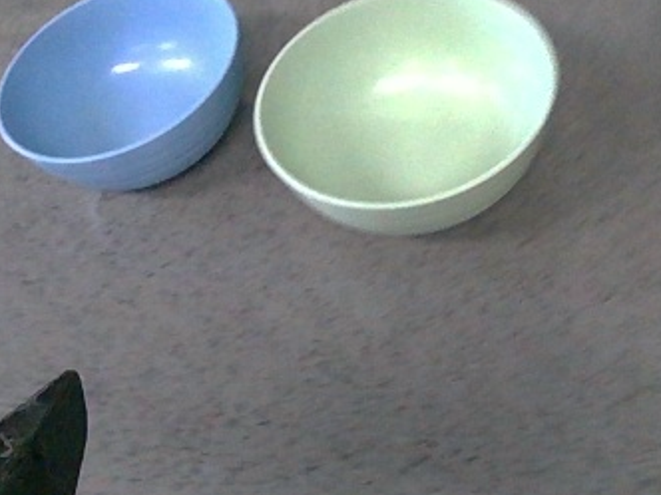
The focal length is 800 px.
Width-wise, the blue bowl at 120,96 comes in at 12.6 centimeters.
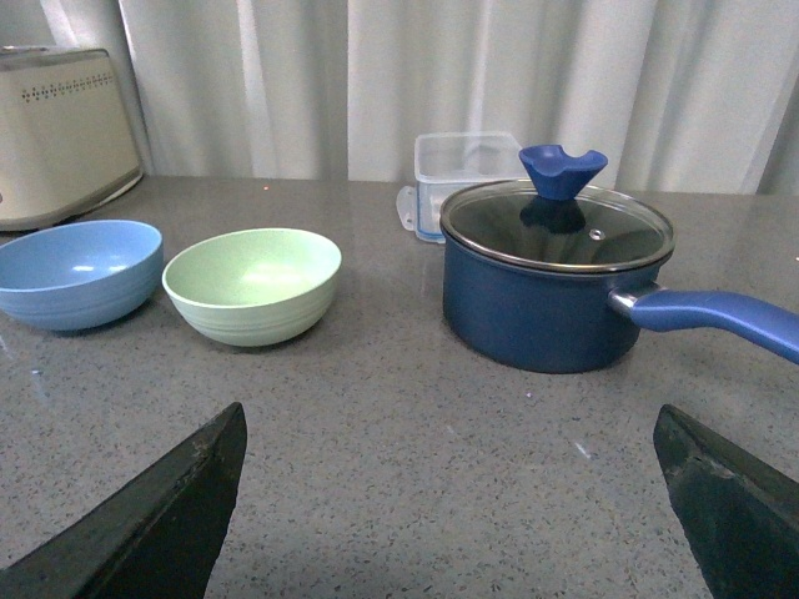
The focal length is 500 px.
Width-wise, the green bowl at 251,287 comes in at 12.1 centimeters.
